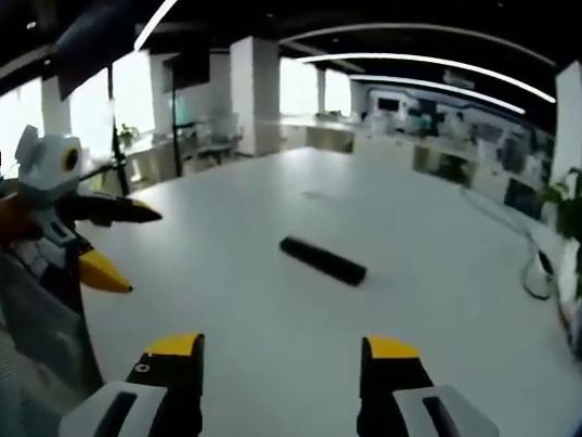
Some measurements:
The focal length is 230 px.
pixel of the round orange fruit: Not found.
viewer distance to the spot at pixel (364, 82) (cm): 454
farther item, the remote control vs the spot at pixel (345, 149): spot at pixel (345, 149)
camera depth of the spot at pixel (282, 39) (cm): 314
